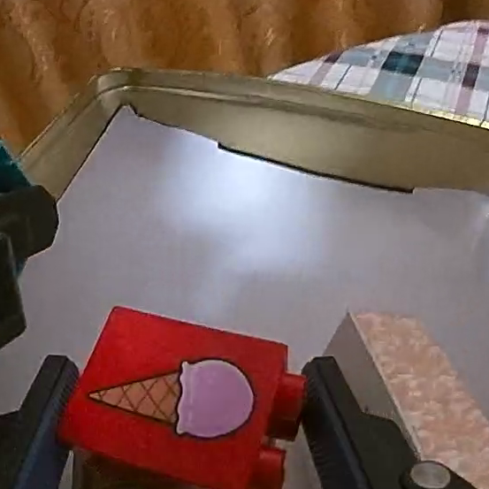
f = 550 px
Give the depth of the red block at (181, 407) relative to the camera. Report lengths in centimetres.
9.7
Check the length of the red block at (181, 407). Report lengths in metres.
0.044
